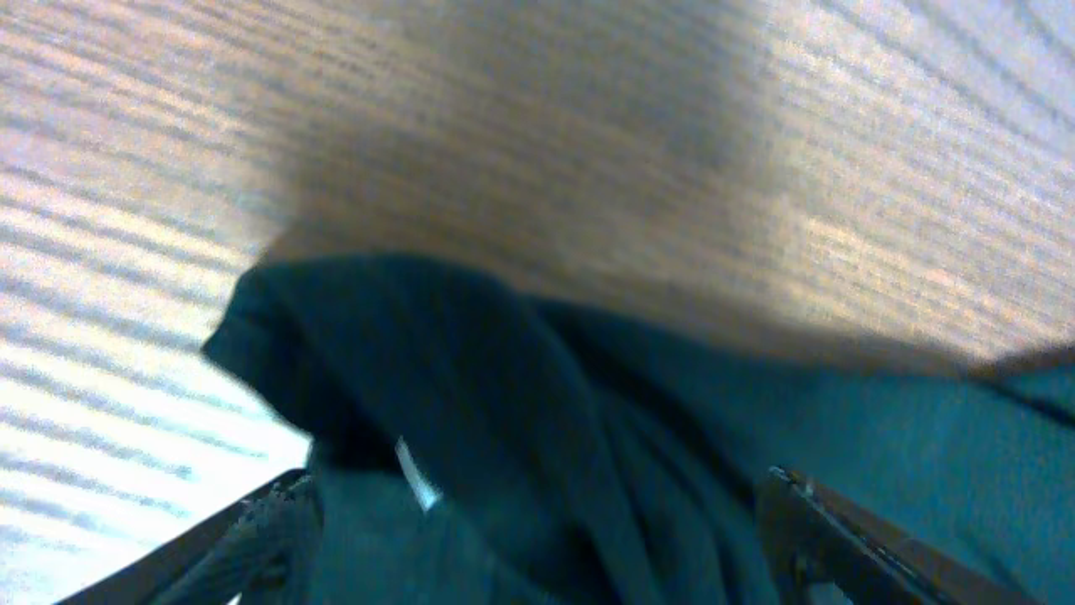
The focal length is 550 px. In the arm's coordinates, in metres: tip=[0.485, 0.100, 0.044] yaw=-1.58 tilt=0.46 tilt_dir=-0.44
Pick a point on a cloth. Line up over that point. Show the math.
Cloth: at (595, 431)
Where the gripper would land: (504, 432)
Offset right in the picture ≈ 0.024 m
Offset up in the picture ≈ -0.001 m
Picture right, in the arm's axes = (cos(yaw), sin(yaw)) = (cos(-1.58), sin(-1.58)) = (-0.009, -1.000)
Picture up, in the arm's axes = (-sin(yaw), cos(yaw)) = (1.000, -0.009)
Move = offset right × picture right + offset up × picture up = 0.024 × (-0.009, -1.000) + (-0.001) × (1.000, -0.009) = (-0.001, -0.024) m
Target = tip + move = (0.485, 0.100) + (-0.001, -0.024) = (0.484, 0.076) m
Length of the move = √((-0.001)² + (-0.024)²) = 0.024 m
Already lined up (within 0.02 m)? 0.024 ≥ 0.02, so no
